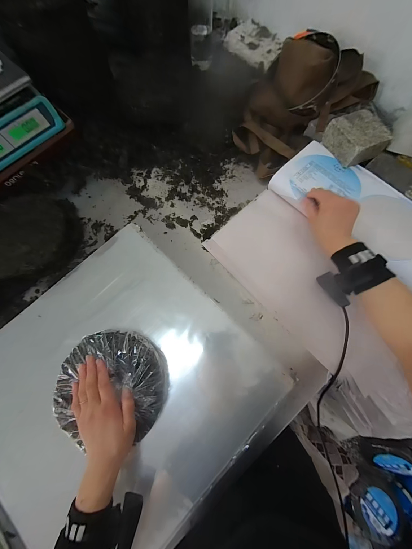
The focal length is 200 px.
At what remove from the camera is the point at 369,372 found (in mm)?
680

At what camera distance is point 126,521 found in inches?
12.09

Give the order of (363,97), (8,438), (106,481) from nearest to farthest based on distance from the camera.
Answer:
1. (106,481)
2. (8,438)
3. (363,97)

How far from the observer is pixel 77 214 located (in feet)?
1.709

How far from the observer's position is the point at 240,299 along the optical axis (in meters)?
0.453

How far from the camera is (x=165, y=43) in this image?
22.69 inches

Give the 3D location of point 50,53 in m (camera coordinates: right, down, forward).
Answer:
(-0.367, -0.522, 0.484)

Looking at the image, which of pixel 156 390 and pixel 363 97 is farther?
pixel 363 97

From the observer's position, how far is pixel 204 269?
1.549 ft

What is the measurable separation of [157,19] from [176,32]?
0.053 meters

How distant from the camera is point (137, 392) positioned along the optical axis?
14.18 inches

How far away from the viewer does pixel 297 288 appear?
437 millimetres

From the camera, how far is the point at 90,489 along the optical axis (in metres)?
0.292

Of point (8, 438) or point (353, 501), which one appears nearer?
point (8, 438)

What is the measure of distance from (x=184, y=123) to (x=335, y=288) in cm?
56.4

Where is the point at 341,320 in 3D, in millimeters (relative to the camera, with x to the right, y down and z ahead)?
(260, 88, 395)

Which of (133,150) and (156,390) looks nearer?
(156,390)

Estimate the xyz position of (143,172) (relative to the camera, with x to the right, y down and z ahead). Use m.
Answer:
(-0.170, -0.276, 0.552)

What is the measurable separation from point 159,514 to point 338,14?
1131 mm

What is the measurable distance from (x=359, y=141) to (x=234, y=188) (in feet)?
0.907

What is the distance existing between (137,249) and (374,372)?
82.8cm

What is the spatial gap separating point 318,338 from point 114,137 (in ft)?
2.256

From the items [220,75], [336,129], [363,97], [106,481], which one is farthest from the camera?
[220,75]
